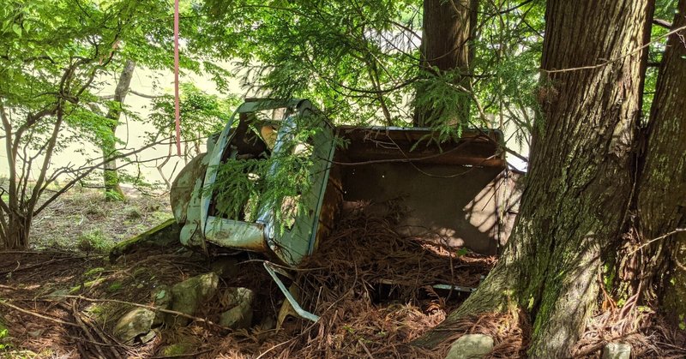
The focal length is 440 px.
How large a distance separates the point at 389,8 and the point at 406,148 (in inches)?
68.2

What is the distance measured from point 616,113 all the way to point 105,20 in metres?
5.95

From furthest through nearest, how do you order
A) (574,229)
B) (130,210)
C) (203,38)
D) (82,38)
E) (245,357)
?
1. (130,210)
2. (203,38)
3. (82,38)
4. (245,357)
5. (574,229)

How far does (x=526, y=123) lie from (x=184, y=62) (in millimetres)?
6476

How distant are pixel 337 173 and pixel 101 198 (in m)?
10.2

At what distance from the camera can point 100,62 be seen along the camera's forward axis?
643 cm

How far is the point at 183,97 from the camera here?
31.8ft

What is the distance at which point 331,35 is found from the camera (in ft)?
13.9

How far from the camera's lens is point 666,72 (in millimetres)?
2756

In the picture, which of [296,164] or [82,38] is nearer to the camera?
[296,164]

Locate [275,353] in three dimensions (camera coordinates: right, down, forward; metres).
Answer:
(-0.55, 1.42, 3.60)

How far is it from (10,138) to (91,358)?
481cm

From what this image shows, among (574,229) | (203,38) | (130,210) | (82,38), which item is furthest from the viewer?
(130,210)

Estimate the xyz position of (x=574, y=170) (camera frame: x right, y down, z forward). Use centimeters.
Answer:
(158, -6, 302)

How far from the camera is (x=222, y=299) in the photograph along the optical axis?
4.30 m

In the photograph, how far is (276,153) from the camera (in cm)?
394

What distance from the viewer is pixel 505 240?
4758 millimetres

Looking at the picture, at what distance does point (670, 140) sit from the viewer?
2.68 meters

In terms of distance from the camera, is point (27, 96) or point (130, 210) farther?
point (130, 210)

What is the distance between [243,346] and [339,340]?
907mm

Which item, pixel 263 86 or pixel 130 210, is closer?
pixel 263 86

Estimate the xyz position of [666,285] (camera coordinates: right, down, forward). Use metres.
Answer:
(1.99, 0.65, 2.72)

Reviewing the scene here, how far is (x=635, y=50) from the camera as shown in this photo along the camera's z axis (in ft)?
8.55
